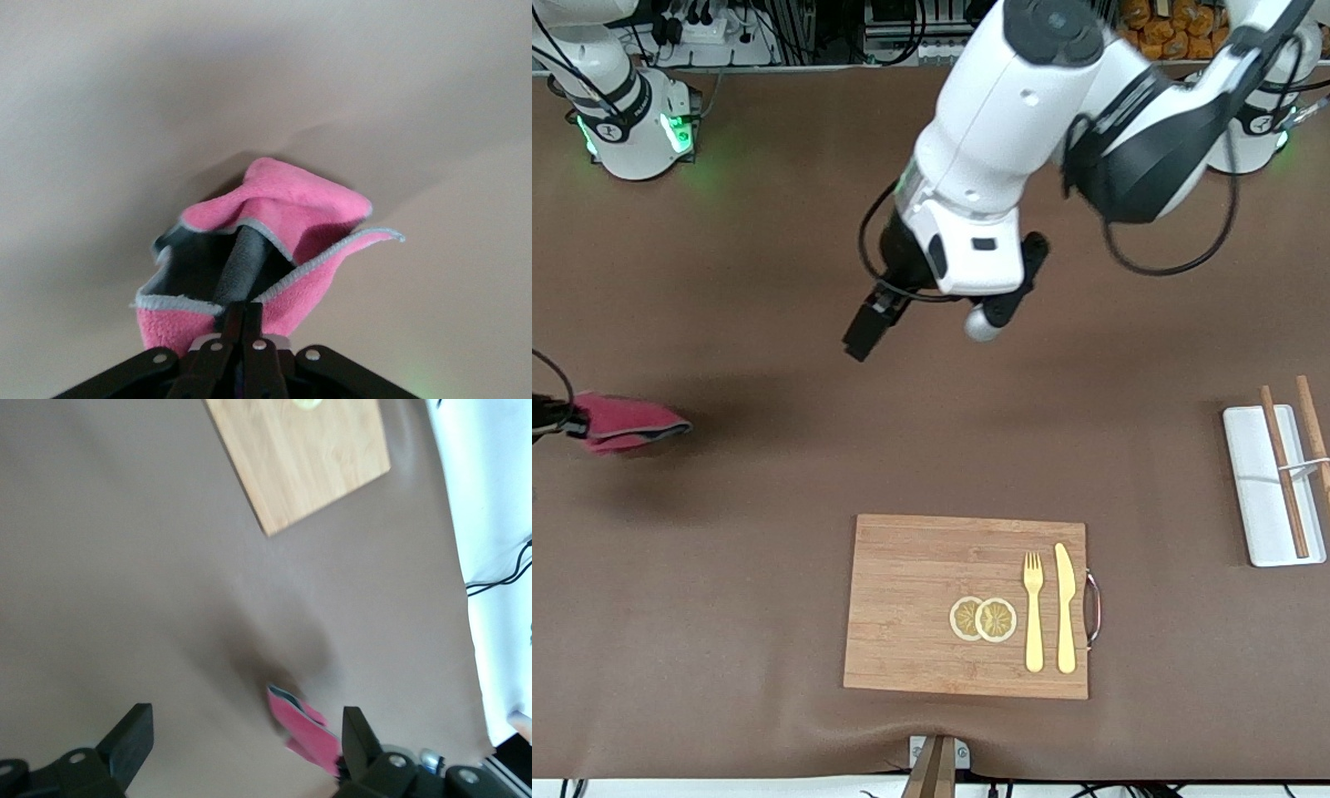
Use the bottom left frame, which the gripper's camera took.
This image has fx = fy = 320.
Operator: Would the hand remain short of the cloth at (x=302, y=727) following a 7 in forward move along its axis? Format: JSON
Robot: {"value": true}
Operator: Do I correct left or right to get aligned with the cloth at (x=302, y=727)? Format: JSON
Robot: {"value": "right"}
